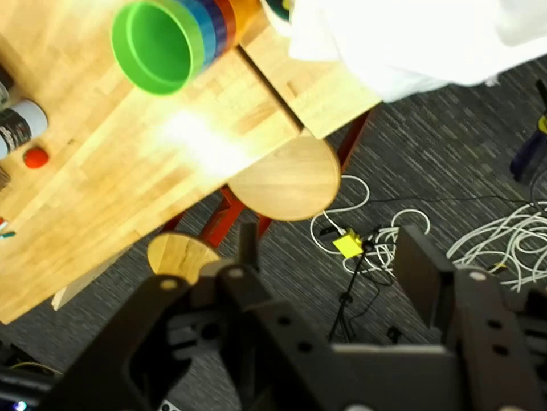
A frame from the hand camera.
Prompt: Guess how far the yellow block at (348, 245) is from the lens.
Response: about 202.4 cm

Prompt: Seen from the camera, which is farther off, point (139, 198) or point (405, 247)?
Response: point (139, 198)

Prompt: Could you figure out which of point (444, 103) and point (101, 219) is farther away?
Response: point (444, 103)

